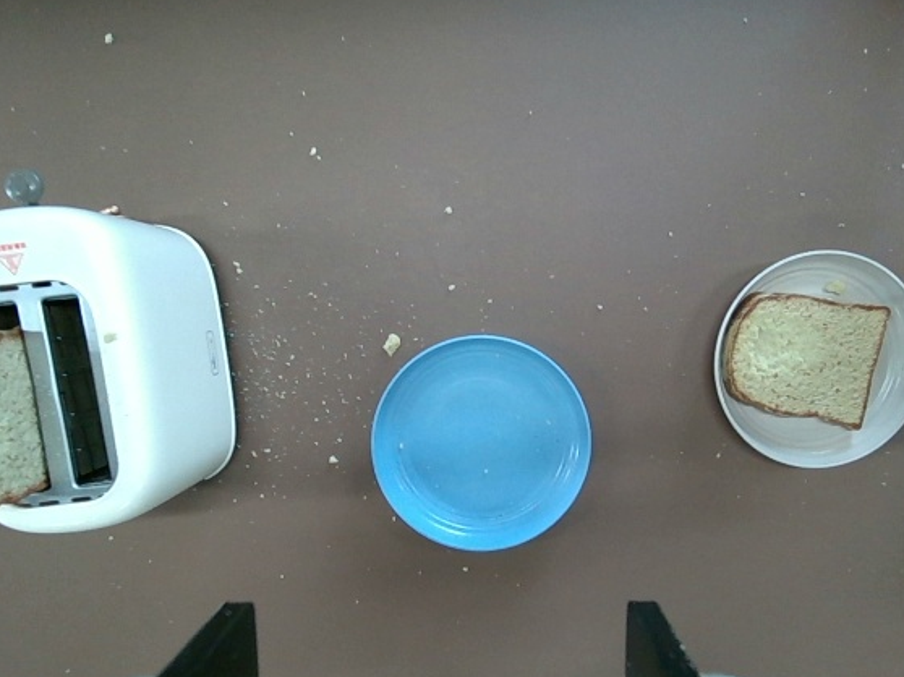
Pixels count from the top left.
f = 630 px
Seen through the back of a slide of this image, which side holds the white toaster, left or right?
right
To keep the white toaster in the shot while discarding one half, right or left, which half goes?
right
